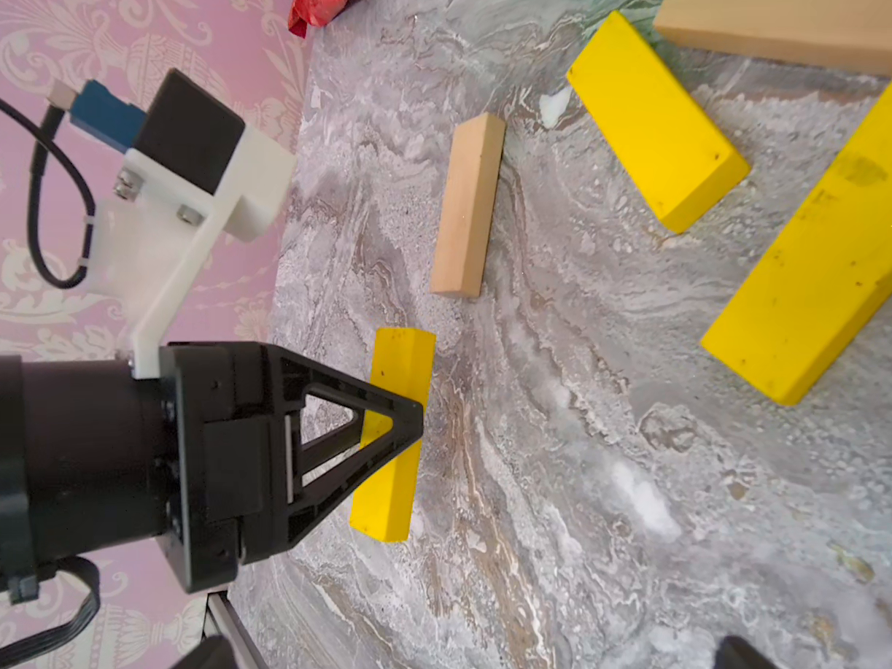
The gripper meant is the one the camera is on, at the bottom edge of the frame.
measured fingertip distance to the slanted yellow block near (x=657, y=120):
179 millimeters.
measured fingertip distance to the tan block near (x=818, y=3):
193 millimeters.
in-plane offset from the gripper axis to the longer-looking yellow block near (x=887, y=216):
Right: 107 millimeters / up: 68 millimeters.
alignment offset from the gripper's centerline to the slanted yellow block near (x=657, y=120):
Right: 68 millimeters / up: 89 millimeters.
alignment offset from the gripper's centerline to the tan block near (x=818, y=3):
Right: 102 millimeters / up: 117 millimeters.
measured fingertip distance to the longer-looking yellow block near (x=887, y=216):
144 millimeters.
